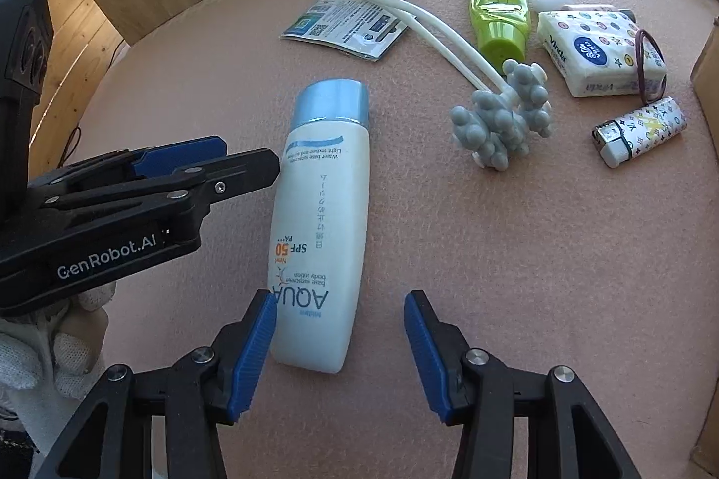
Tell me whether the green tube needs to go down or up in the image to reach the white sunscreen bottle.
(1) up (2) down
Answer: 2
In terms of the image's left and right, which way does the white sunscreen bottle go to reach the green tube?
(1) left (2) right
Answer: 2
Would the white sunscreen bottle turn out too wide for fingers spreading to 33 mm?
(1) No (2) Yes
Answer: 2
